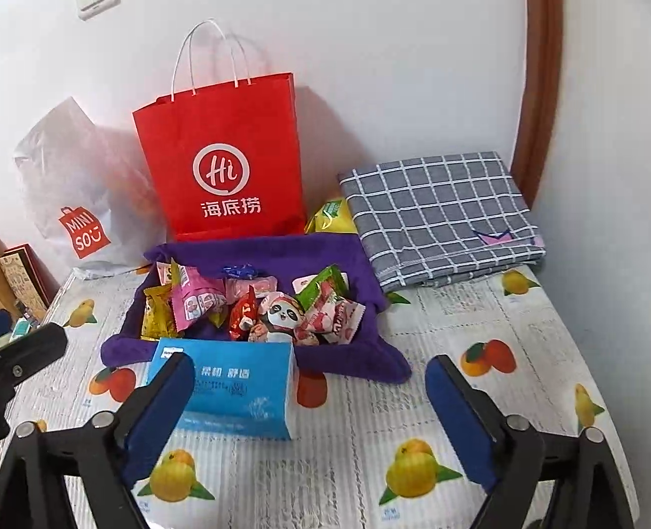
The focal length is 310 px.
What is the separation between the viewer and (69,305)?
0.417 m

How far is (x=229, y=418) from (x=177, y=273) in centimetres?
20.8

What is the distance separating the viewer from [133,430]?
0.061m

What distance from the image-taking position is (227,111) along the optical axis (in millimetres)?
355

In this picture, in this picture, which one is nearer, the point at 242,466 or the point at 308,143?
the point at 242,466

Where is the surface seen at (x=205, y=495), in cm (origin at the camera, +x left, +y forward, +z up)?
(11.6, 22.3, -22.7)

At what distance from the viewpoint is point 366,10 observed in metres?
0.364

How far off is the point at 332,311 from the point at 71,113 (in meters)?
0.478

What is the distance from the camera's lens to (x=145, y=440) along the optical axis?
65mm

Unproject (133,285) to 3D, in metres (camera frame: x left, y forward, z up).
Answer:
(0.328, 0.454, -0.034)

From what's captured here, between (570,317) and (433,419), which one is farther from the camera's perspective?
(570,317)

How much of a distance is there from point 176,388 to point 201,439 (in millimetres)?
244

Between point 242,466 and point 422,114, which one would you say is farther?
point 422,114

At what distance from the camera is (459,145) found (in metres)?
0.533

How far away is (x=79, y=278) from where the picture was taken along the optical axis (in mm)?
468

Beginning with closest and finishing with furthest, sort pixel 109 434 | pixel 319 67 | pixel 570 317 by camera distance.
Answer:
pixel 109 434 → pixel 319 67 → pixel 570 317

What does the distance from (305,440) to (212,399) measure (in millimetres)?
103

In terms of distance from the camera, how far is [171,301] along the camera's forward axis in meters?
0.352

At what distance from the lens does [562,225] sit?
0.475 m

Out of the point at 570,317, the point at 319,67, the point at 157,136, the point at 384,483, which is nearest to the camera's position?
the point at 384,483

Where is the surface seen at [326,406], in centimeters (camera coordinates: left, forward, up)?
(-0.2, 30.6, -15.2)

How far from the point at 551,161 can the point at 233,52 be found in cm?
62.0

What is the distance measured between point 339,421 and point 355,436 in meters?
0.024
